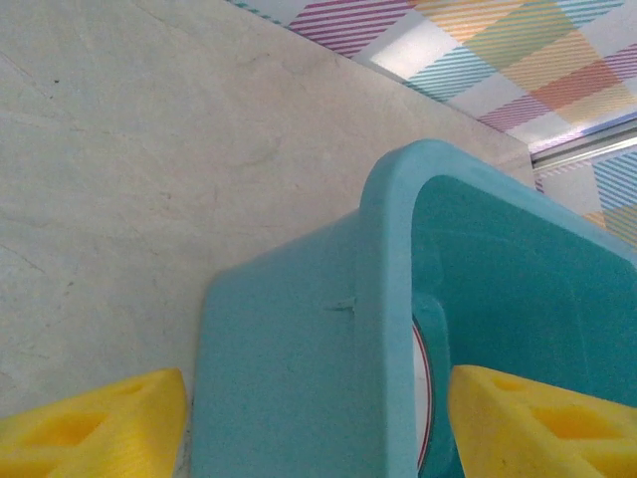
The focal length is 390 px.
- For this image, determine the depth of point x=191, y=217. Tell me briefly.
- Seen from the camera, point x=191, y=217 lies at a depth of 274 mm.
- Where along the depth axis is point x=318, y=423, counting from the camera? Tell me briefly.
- Point x=318, y=423 lies at roughly 136 mm from the camera.
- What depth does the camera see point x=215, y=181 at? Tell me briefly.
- The range from the camera to point x=215, y=181 is 291 mm.
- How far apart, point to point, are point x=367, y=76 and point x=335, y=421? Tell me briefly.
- Between point x=367, y=76 and point x=335, y=421, the distance is 400 mm.
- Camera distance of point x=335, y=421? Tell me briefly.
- The depth of point x=335, y=421 is 127 mm.
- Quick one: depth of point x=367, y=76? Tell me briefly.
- Looking through the camera, point x=367, y=76 is about 439 mm away.
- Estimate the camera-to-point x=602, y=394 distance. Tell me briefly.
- In camera coordinates, point x=602, y=394 has a depth of 323 mm.
